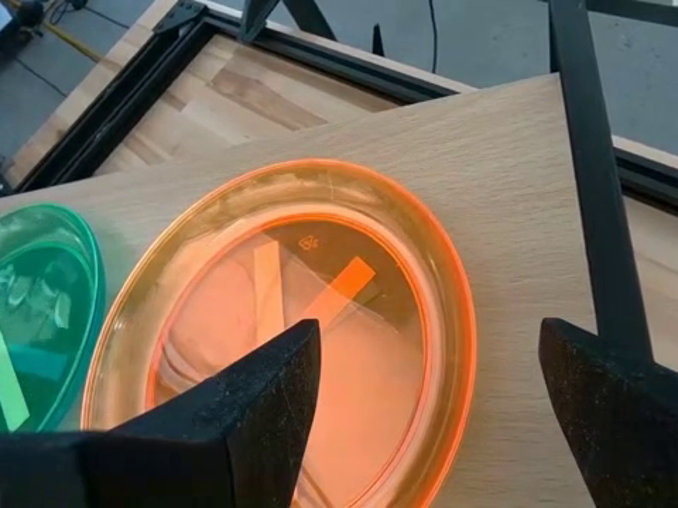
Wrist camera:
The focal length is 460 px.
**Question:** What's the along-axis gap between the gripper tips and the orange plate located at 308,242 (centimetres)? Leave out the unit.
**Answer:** 9

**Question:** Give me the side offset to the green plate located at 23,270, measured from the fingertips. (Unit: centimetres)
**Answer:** 22 to the left

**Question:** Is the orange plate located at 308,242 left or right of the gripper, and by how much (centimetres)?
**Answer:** 5 to the left

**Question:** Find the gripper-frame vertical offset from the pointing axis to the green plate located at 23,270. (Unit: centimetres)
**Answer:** 4 down

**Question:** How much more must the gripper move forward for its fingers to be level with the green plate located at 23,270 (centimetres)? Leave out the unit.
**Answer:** 14

